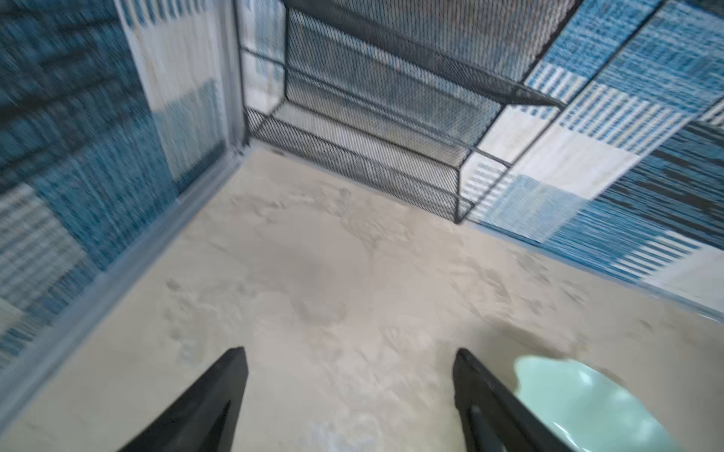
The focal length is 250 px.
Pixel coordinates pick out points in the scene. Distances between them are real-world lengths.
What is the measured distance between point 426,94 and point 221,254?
36.3 centimetres

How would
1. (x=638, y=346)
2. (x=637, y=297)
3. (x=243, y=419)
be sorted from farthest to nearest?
(x=637, y=297)
(x=638, y=346)
(x=243, y=419)

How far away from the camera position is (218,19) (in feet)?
1.141

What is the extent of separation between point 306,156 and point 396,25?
24.6 cm

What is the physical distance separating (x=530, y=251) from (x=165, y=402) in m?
0.568

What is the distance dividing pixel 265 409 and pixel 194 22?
0.441 m

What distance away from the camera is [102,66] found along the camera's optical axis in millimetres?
229

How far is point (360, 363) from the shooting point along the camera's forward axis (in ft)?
0.950

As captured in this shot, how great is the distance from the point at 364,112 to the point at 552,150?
0.998 feet

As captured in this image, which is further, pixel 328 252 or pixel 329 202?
pixel 329 202

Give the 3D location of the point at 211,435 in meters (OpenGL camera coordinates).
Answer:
(-0.046, -0.060, -0.077)

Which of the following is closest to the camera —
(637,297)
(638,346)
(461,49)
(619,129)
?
(461,49)

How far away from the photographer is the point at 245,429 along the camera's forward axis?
0.749 ft

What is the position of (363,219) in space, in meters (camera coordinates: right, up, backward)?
(0.000, 0.012, -0.424)

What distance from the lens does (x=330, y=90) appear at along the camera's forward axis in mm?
407

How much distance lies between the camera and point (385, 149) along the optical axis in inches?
17.72

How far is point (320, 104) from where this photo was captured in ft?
1.387

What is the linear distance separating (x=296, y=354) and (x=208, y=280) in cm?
13.3

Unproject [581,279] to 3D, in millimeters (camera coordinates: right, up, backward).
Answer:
(394, -90, -480)

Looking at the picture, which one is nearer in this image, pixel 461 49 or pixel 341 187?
pixel 461 49

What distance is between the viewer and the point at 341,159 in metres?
0.474

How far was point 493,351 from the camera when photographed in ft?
1.134

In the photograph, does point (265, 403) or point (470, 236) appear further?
point (470, 236)
